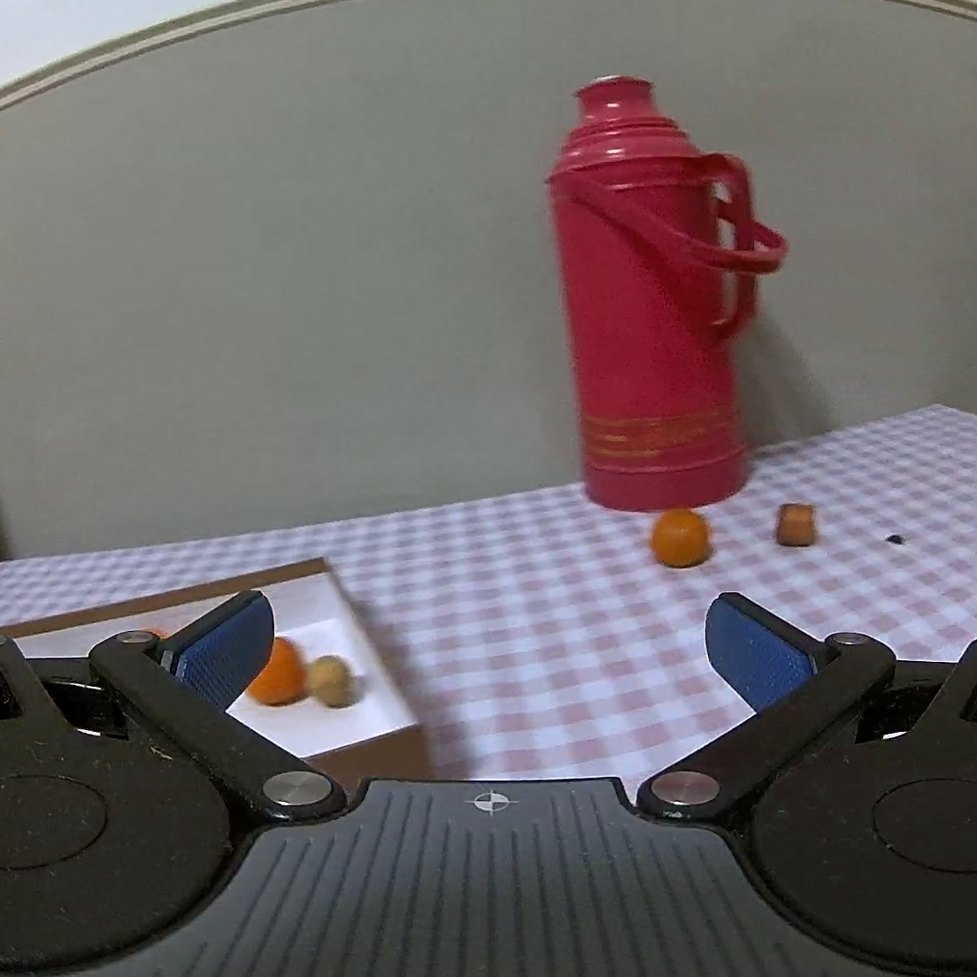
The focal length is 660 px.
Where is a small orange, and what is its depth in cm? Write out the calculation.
Location: (680, 539)
Opposite edges: (650, 538), (710, 538)
Apparent size = 710 - 650 = 60 px
Physical size ≈ 4.1 cm
Distance = focal length * physical size / apparent size = 660 * 4.1 / 60 = 45.1 cm
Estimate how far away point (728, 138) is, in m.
0.63
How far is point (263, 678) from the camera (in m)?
0.32
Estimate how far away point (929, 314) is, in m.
0.69
